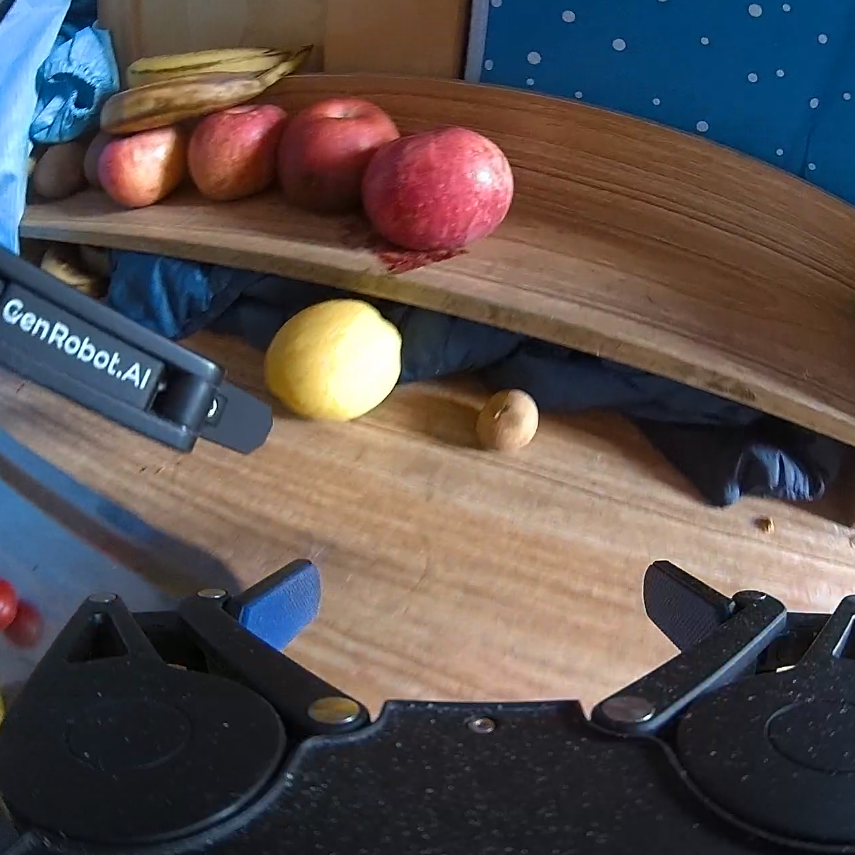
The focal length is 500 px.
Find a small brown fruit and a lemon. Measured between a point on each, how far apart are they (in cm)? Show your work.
Small brown fruit: pixel (507, 423), depth ≈ 21.6 cm
Lemon: pixel (332, 362), depth ≈ 20.1 cm
Gap across the image ≈ 7.7 cm
Depth gap = 21.6 - 20.1 = 1.5 cm
Distance = √(gap across the image² + depth gap²) = √(7.7² + 1.5²) = 7.8 cm
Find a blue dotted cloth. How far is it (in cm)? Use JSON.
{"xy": [742, 68], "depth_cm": 17.2}
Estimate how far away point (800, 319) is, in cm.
22.1
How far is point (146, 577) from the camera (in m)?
0.167
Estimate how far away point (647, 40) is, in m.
0.178
